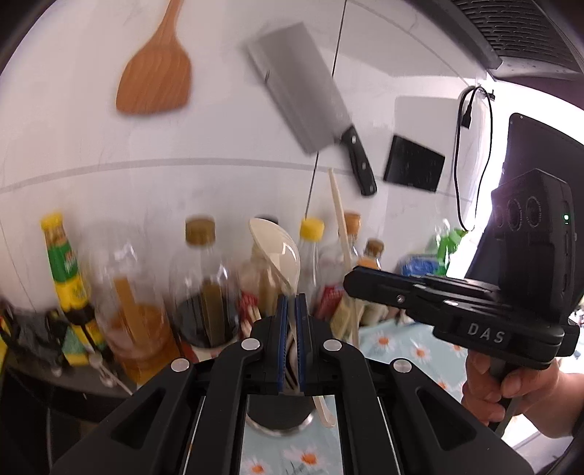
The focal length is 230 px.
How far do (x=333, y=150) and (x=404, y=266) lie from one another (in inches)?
13.37

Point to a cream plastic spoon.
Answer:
(277, 252)

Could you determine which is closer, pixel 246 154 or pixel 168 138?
pixel 168 138

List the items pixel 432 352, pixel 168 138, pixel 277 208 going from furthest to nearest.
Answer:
pixel 432 352, pixel 277 208, pixel 168 138

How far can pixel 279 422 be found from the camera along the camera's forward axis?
234 mm

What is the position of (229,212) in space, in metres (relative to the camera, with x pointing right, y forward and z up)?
(-0.088, 0.306, 0.035)

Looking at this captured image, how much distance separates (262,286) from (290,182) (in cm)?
15.1

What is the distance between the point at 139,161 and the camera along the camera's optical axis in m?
0.226

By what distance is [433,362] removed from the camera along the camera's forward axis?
37.3 centimetres

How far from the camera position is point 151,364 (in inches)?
9.66

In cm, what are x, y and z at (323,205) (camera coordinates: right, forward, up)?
(4.9, 35.5, 5.0)

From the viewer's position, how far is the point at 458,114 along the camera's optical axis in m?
0.354

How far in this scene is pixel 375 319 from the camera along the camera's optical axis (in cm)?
45.3

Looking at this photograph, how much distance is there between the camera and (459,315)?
0.252 ft

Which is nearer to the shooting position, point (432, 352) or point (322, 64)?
point (322, 64)

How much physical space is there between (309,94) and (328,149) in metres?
0.089

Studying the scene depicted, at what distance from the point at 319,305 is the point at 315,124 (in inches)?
11.36

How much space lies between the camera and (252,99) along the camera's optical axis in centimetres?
24.2
